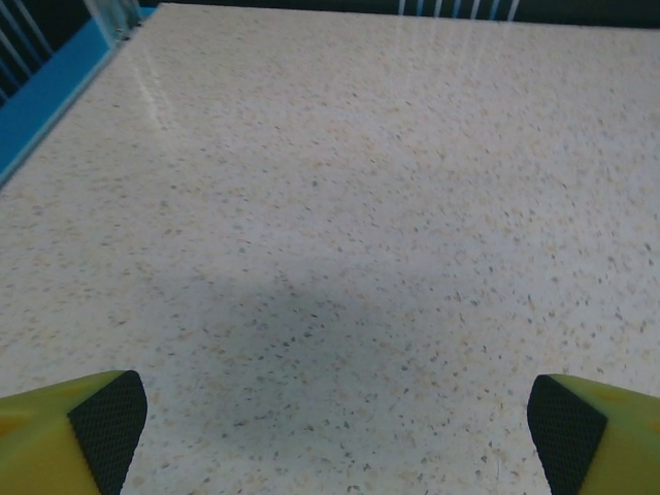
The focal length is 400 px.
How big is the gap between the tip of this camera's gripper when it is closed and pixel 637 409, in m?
0.058

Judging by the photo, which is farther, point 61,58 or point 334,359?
point 61,58

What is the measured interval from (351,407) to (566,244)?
16.4 centimetres

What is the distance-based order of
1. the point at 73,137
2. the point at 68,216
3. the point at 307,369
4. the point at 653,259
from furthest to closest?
the point at 73,137
the point at 68,216
the point at 653,259
the point at 307,369

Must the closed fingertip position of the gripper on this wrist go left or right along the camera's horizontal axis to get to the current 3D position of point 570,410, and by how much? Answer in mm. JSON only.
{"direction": "right", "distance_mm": 46}

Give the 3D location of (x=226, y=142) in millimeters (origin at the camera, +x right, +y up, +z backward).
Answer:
(-80, 80, -308)

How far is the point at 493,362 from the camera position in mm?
205

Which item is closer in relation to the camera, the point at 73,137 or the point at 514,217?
the point at 514,217

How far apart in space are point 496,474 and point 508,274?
107 mm

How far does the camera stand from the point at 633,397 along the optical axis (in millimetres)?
75

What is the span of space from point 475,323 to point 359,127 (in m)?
0.175

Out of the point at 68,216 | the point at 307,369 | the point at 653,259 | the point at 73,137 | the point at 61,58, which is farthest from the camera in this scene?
the point at 61,58

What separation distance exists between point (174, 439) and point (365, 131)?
0.787 feet

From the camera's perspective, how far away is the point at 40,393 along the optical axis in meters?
0.077

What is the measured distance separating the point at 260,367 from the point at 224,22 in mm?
375

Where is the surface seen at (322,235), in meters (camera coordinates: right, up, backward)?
(-0.005, 0.007, -0.254)

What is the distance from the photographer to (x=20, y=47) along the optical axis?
372 mm

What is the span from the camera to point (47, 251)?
0.254 metres

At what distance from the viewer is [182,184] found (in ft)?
0.932

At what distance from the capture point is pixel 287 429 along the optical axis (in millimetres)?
190

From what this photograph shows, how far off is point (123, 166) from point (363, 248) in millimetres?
191

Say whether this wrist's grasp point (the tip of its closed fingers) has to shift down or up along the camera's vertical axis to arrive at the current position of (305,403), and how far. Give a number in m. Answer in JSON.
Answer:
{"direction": "down", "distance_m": 0.043}

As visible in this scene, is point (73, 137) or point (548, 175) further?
point (73, 137)

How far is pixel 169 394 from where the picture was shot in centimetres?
20.0

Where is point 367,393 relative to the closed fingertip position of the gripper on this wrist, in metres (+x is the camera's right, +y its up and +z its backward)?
(0.017, -0.038, -0.105)

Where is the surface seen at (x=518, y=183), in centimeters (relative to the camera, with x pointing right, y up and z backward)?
(12.9, 4.4, -27.4)

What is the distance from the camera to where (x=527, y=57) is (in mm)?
363
